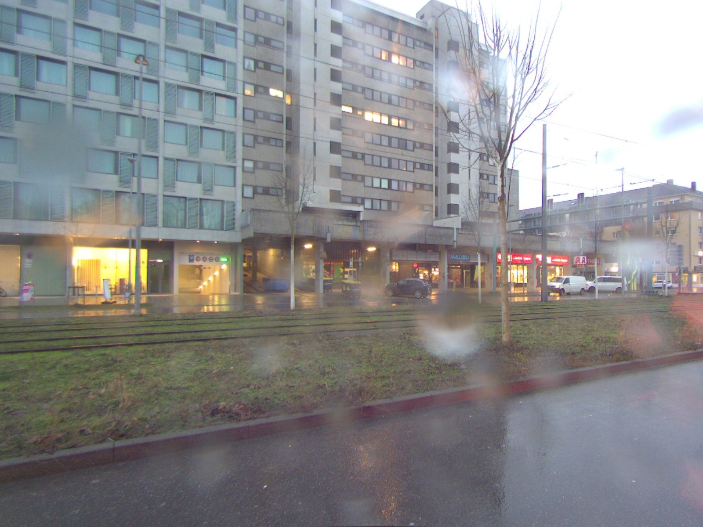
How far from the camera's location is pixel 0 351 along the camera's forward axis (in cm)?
722

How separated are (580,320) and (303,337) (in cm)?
824

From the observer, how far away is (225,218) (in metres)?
36.3

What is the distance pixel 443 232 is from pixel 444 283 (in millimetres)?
5595

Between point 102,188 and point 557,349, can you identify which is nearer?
point 557,349

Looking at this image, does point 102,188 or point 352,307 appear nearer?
point 352,307

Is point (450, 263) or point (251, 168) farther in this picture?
point (450, 263)

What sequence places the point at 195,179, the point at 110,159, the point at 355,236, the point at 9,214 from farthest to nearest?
1. the point at 355,236
2. the point at 195,179
3. the point at 110,159
4. the point at 9,214

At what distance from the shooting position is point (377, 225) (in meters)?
41.5

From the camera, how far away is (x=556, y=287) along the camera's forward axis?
44.3 metres

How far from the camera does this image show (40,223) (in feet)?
101

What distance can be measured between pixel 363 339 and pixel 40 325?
7822mm

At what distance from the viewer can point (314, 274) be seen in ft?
135

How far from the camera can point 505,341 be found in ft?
23.9

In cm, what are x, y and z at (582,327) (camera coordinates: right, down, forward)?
(566, 151, 1023)

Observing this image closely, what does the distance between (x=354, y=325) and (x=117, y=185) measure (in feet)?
96.1

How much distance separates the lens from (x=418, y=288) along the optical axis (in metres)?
36.9

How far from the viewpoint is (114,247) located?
34.9 metres

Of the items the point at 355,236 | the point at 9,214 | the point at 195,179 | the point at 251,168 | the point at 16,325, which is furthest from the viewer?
the point at 251,168

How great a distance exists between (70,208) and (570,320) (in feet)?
109

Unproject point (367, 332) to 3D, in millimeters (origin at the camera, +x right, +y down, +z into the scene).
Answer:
(335, 1371, 8991)

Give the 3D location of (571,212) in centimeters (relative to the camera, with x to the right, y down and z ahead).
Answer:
(1853, -412, 3525)

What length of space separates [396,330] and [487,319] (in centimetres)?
343
